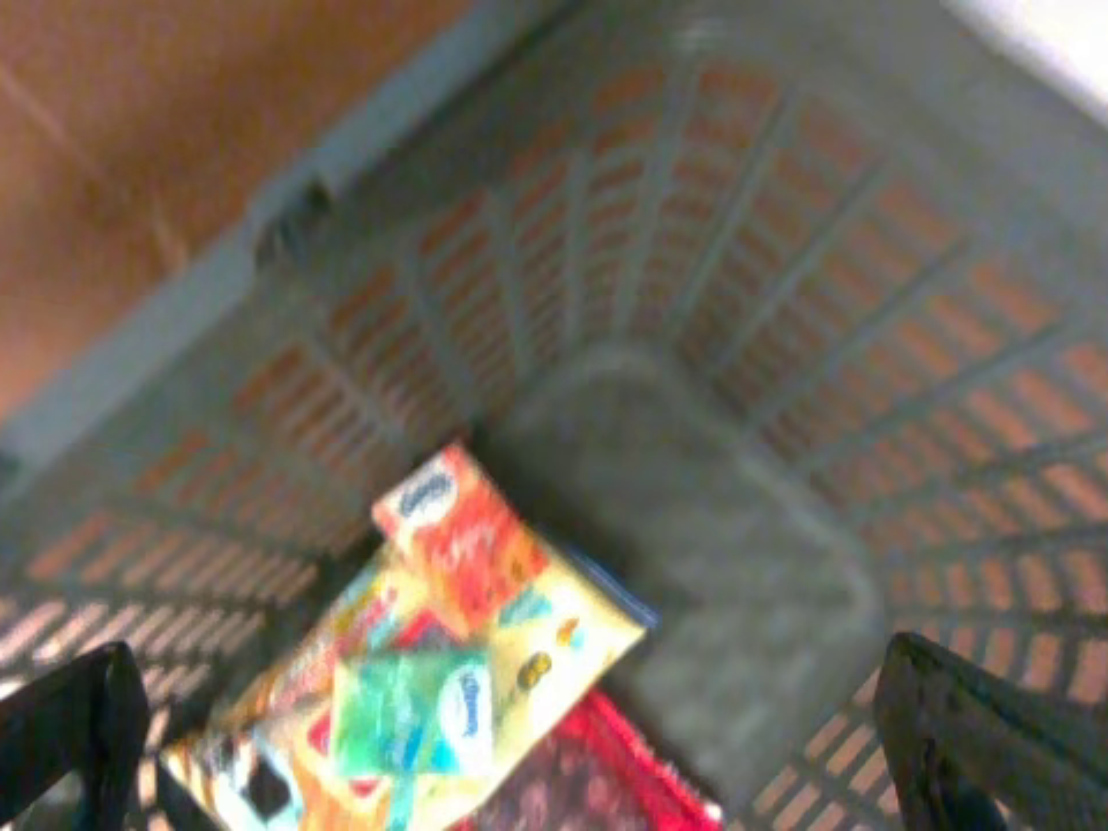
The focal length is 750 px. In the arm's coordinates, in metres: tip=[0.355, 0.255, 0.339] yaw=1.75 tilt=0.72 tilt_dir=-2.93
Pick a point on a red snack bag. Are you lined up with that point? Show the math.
Red snack bag: at (589, 783)
Spot straight below the gripper: (527, 635)
Gap right in the picture ≈ 0.031 m
Gap up in the picture ≈ -0.070 m
Picture right, in the arm's axes = (cos(yaw), sin(yaw)) = (cos(1.75), sin(1.75)) = (-0.178, 0.984)
Picture up, in the arm's axes = (-sin(yaw), cos(yaw)) = (-0.984, -0.178)
Move = gap right × picture right + gap up × picture up = 0.031 × (-0.178, 0.984) + (-0.070) × (-0.984, -0.178) = (0.063, 0.043) m
Target = tip + move = (0.355, 0.255) + (0.063, 0.043) = (0.418, 0.298) m
Distance to move = √(0.063² + 0.043²) = 0.076 m
Lined up (within 0.02 m)? 0.076 ≥ 0.02, so no
